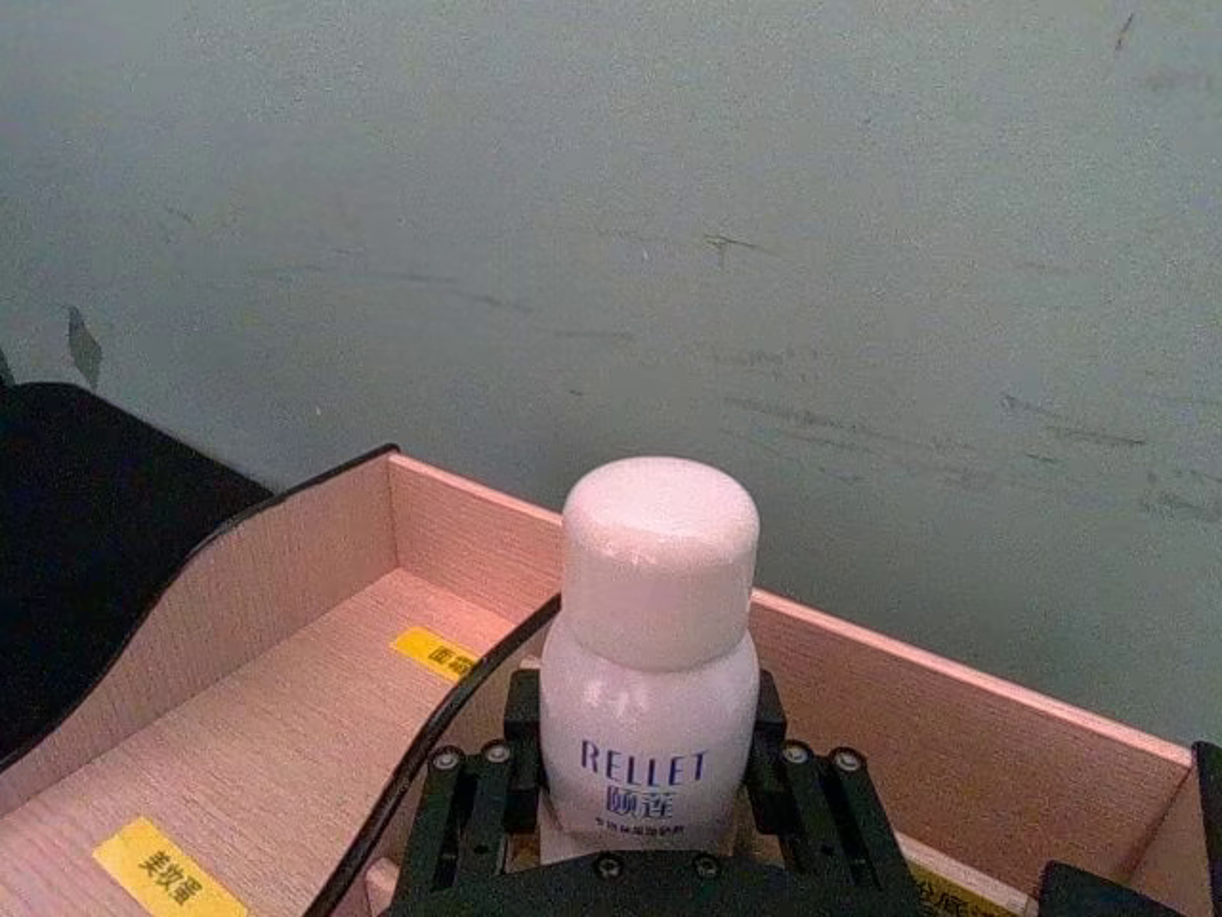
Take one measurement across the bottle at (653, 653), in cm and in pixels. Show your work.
Real size ≈ 3.8 cm
Endpoints: (543, 653), (755, 653)
Apparent size = 755 − 543 = 212 px
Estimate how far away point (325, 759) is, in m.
0.231
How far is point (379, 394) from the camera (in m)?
0.432
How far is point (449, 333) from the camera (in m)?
0.379
